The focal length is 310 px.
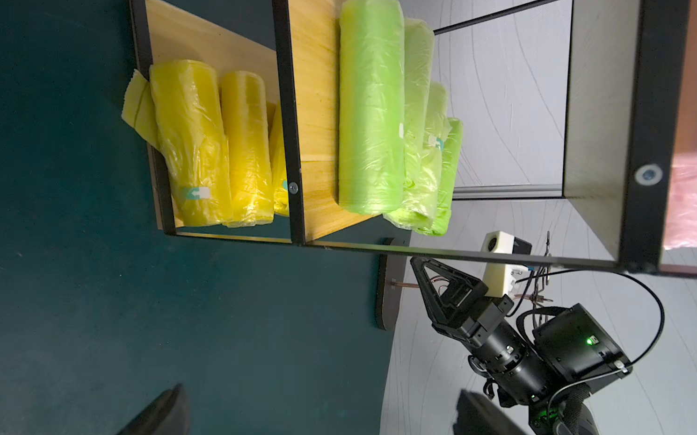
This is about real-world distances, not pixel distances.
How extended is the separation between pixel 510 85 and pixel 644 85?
669mm

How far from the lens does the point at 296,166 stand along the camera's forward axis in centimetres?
20.1

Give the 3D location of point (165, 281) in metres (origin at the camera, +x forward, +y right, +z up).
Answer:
(0.295, -0.181, -0.060)

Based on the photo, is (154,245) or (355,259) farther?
(355,259)

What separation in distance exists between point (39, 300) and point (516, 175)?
1.00m

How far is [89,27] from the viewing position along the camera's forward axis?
0.24 m

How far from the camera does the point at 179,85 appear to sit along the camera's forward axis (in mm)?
244

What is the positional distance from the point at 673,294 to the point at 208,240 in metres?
0.95

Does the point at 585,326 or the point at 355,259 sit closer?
the point at 585,326

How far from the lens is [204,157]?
0.844ft

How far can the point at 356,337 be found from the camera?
65.6 cm

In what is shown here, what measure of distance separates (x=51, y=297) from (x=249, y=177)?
18.0 cm

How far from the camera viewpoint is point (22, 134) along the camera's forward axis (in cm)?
20.4

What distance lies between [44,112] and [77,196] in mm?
59

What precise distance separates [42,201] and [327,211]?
0.21 m

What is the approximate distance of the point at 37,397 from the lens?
0.21 meters

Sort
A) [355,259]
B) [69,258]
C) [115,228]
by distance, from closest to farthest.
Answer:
[69,258] < [115,228] < [355,259]

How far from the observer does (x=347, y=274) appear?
2.023 ft

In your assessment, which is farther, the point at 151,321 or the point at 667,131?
the point at 151,321

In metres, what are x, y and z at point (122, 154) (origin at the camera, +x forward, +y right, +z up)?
(0.260, -0.196, 0.051)

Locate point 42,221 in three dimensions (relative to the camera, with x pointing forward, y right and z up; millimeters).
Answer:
(213, -225, -3)

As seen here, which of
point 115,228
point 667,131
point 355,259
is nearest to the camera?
point 667,131

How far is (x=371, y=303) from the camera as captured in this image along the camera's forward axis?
71.9cm
